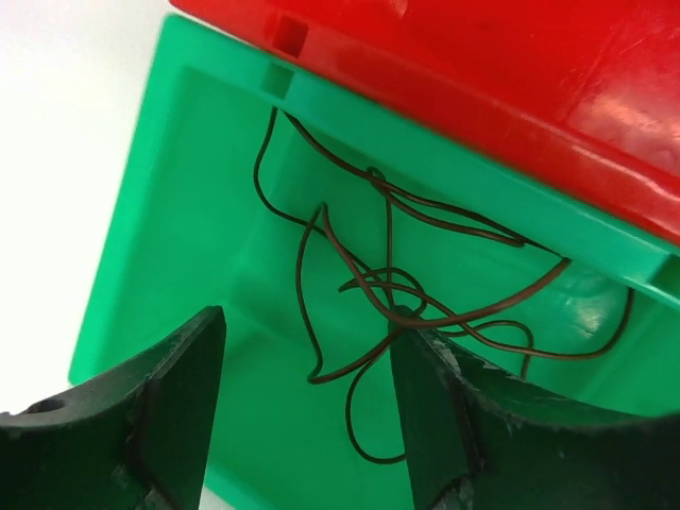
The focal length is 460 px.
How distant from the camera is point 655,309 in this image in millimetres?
148

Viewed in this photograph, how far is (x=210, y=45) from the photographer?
0.339 feet

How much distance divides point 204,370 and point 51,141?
0.178 metres

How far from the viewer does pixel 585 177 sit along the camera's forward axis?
85mm

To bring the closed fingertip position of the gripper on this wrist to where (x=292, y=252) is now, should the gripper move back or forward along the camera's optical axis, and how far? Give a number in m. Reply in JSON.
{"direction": "forward", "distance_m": 0.042}

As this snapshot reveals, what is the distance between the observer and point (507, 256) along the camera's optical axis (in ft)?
0.538

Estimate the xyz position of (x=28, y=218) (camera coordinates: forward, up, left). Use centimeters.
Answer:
(24.1, 2.0, 17.2)

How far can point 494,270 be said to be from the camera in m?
0.166

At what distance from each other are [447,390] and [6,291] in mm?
279

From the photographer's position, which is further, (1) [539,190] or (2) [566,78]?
(2) [566,78]

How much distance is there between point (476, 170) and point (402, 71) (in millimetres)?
24

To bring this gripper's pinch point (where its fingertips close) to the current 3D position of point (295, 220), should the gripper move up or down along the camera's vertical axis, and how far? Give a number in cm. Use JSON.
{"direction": "up", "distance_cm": 3.3}

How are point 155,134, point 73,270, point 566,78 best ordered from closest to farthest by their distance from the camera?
point 155,134
point 566,78
point 73,270

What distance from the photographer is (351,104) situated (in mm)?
96

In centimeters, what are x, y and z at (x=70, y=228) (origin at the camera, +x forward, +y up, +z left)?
(23.3, 1.4, 14.2)

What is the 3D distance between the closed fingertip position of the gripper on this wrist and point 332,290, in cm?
4.0

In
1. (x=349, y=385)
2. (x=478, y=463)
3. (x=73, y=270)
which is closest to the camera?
(x=478, y=463)

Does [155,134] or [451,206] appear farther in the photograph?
[451,206]

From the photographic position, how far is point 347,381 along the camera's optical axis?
18.7 centimetres

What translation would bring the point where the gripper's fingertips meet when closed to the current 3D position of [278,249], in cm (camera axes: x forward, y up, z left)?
(4.3, 2.2, 1.5)

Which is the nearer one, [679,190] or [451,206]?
[679,190]

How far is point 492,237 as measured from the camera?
162 millimetres

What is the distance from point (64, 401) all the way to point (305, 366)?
11.9 centimetres

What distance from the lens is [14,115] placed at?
8.97 inches

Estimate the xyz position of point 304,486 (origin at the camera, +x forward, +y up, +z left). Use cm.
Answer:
(14.0, -7.1, 1.1)

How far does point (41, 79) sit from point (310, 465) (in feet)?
0.719

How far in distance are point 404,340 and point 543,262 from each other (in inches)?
2.58
